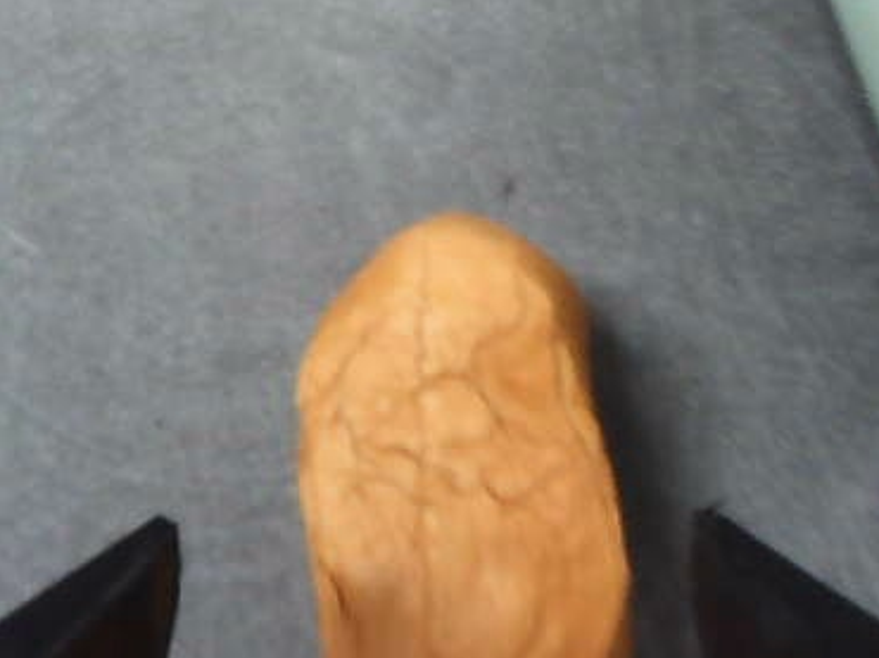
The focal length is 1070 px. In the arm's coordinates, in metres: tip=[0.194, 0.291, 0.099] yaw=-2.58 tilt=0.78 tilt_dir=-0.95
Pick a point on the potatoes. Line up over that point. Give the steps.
Potatoes: pixel (462, 502)
Going straight down, the gripper lands at: (448, 586)
Offset right in the picture ≈ 0.001 m
Offset up in the picture ≈ 0.011 m
Picture right, in the arm's axes = (cos(yaw), sin(yaw)) = (cos(-2.58), sin(-2.58)) = (-0.846, -0.533)
Picture up, in the arm's axes = (-sin(yaw), cos(yaw)) = (0.533, -0.846)
Move = offset right · picture right + offset up · picture up = 0.001 · (-0.846, -0.533) + 0.011 · (0.533, -0.846) = (0.005, -0.010) m
Target = tip + move = (0.194, 0.291) + (0.005, -0.010) = (0.199, 0.281) m
Length of the move = √(0.005² + (-0.010)²) = 0.011 m
Lined up before the move (within 0.02 m)? 0.011 < 0.02, so yes
